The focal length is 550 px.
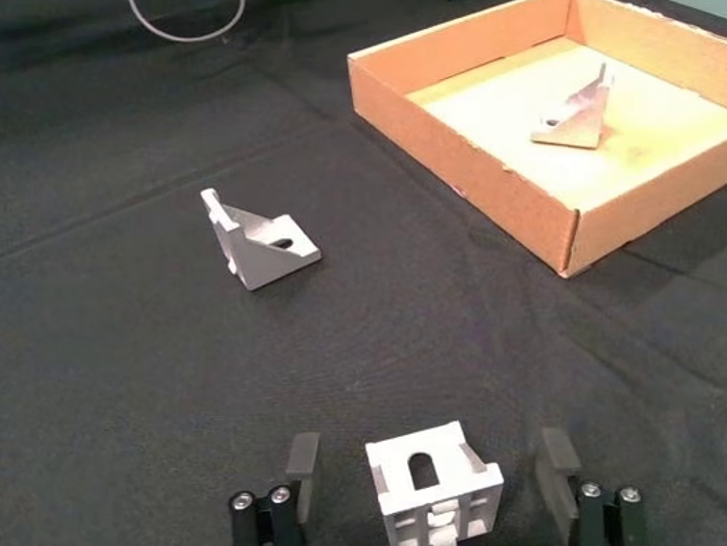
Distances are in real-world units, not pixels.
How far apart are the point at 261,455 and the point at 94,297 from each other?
12.8 cm

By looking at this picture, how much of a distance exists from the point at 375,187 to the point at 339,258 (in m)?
0.059

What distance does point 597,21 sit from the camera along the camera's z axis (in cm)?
39.6

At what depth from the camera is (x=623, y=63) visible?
1.287 ft

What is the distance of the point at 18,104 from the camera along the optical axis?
1.391 feet

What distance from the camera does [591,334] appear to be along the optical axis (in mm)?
231

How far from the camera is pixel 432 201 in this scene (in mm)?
301

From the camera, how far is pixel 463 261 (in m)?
0.267

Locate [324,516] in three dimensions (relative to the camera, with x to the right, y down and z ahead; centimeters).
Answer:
(-1.3, 8.4, 19.2)

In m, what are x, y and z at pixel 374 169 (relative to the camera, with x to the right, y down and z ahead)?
(0.007, -0.062, 0.326)

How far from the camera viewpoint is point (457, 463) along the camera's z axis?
0.601 ft

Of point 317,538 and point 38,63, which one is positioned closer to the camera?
point 317,538

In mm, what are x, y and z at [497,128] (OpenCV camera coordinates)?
(86, -93, 344)

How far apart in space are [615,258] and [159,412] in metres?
0.217

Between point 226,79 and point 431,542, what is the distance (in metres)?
0.368

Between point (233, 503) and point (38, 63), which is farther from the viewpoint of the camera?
point (38, 63)

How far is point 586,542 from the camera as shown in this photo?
0.400 ft

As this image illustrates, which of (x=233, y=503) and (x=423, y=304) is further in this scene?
(x=423, y=304)

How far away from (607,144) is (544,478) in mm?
239

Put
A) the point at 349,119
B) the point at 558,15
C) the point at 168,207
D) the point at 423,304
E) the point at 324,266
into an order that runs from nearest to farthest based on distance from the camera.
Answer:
the point at 423,304, the point at 324,266, the point at 168,207, the point at 349,119, the point at 558,15

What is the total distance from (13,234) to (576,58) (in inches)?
15.58

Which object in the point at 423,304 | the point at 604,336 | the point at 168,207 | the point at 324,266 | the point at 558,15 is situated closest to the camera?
the point at 604,336

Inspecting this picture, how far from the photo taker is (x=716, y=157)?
25.9 centimetres
